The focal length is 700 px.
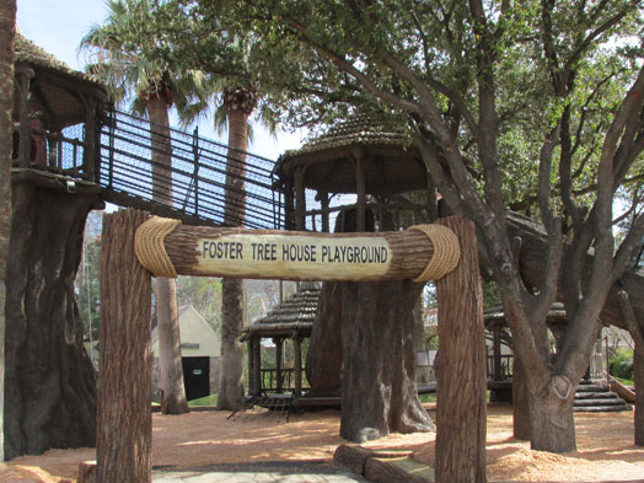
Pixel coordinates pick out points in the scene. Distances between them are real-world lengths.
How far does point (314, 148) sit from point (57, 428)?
698 centimetres

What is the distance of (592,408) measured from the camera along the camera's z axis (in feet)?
59.7

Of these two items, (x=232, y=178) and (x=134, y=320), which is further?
(x=232, y=178)

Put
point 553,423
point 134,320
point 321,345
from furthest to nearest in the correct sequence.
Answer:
point 321,345 → point 553,423 → point 134,320

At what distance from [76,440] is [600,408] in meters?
13.1

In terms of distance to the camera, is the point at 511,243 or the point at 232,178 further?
the point at 232,178

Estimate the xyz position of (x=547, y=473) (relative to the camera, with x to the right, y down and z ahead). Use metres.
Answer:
(2.53, 2.60, 7.69)

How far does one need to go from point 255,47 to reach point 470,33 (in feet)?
11.8

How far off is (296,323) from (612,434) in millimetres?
8690

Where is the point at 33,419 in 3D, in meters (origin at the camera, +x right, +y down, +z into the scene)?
(-4.90, 3.04, 11.86)

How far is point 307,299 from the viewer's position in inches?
785

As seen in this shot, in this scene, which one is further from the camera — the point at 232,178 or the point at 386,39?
the point at 232,178

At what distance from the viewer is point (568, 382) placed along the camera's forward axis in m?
9.67

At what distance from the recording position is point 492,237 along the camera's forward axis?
9.78 m

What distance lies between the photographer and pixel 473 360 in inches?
251

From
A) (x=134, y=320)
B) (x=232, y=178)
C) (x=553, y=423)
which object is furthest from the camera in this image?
(x=232, y=178)

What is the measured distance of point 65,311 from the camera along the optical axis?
12943 millimetres

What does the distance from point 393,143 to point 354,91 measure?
54.7 inches

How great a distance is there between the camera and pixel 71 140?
12665mm

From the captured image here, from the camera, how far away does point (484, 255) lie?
9959 mm

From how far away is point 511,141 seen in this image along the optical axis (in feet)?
53.6

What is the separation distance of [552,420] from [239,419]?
34.0 ft

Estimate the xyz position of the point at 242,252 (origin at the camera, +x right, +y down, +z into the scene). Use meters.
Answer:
(-0.72, 0.10, 6.43)
